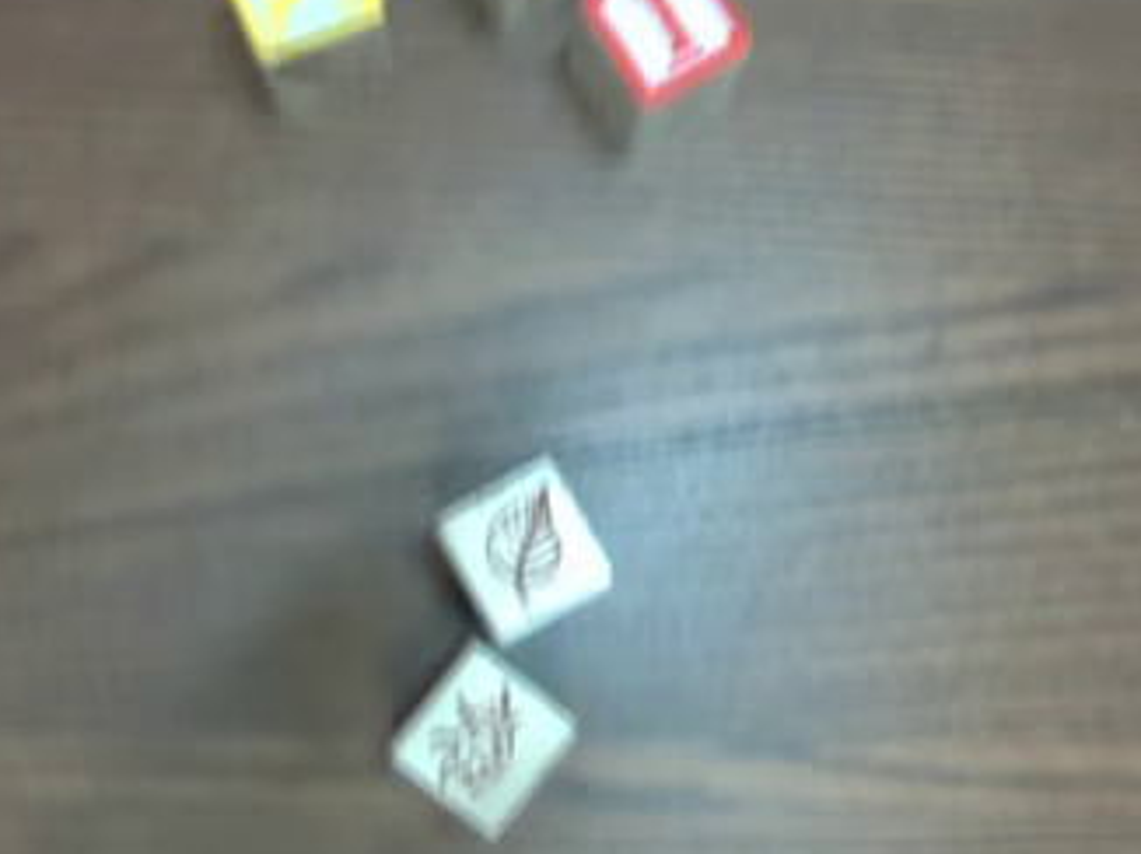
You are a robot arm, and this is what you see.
Tell me the width of the block located at (484, 743) in the real world.
3.0 centimeters
camera to the block located at (484, 743) distance pls
24.7 centimeters
